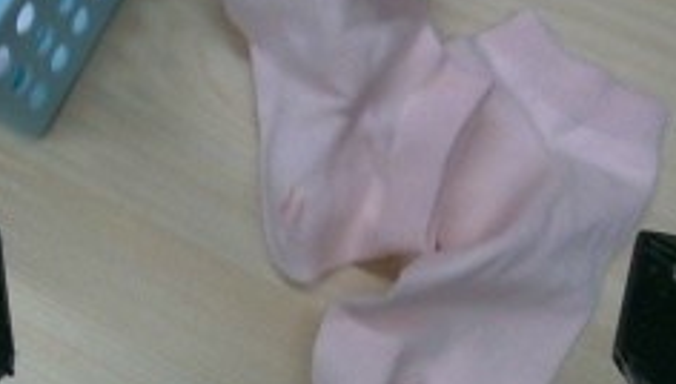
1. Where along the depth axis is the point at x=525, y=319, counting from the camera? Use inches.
8.8 in.
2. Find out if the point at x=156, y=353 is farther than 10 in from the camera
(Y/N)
N.
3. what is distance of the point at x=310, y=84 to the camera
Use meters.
0.233 m.
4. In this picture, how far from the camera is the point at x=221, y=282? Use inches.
8.6 in.
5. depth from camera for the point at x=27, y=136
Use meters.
0.213 m.
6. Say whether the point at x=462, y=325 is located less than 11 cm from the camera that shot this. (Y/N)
N.
